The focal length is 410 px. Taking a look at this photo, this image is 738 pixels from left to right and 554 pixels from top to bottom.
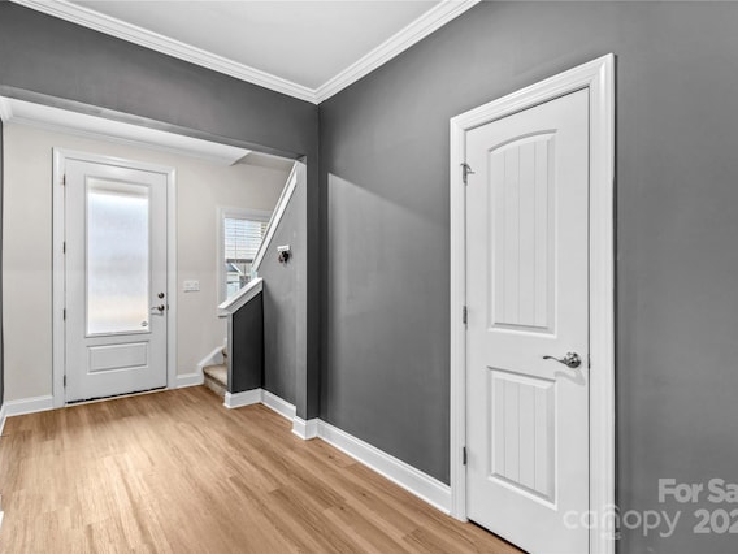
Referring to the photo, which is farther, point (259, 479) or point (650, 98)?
point (259, 479)

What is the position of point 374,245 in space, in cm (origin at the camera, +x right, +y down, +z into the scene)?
(4, -21, 274)

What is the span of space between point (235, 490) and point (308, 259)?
1.65 metres

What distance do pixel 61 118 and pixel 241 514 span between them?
3785 millimetres

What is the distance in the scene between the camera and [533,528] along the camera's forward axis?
1850mm

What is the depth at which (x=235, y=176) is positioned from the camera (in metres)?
5.17

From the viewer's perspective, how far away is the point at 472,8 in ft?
6.91

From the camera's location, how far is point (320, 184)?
130 inches

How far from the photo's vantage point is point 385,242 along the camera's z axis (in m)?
2.65

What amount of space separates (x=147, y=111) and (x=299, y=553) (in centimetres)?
260

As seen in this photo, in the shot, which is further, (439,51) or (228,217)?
(228,217)

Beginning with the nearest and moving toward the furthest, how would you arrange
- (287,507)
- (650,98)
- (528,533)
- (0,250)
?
(650,98), (528,533), (287,507), (0,250)

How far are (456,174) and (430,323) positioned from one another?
84 cm

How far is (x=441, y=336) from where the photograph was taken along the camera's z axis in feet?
7.52

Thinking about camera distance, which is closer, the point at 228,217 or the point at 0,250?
the point at 0,250

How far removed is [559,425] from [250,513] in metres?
1.68

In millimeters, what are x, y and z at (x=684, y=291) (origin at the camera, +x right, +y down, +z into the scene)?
(1100, 52, 1401)

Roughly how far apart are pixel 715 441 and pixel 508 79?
5.52 ft

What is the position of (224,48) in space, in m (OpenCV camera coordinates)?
(-0.93, -1.47, 2.65)

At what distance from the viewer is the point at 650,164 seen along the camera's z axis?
4.82ft

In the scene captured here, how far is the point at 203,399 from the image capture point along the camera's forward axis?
4220 millimetres

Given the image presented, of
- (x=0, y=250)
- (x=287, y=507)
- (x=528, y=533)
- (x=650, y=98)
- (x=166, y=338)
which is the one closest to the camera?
(x=650, y=98)

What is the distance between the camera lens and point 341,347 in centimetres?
309
